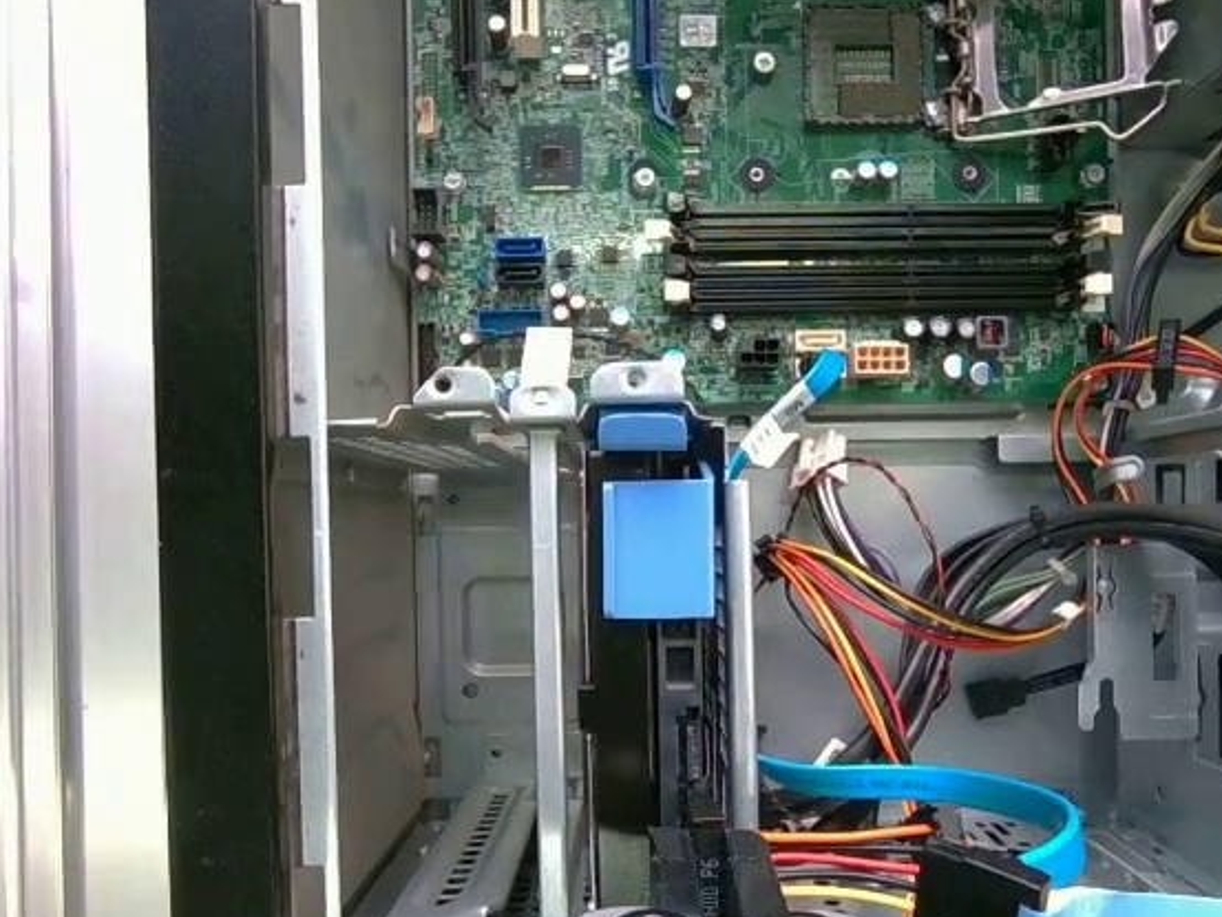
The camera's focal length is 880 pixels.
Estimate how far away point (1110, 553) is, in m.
0.267
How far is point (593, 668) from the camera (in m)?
0.171
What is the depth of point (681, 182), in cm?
30.6
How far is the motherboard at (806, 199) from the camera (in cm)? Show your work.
Physical size ~ 24.3 cm
Edges: (414, 199), (1108, 199)
Apparent size = 1108 - 414 = 694 px
Distance from the camera = focal length * physical size / apparent size = 880 * 24.3 / 694 = 30.8 cm
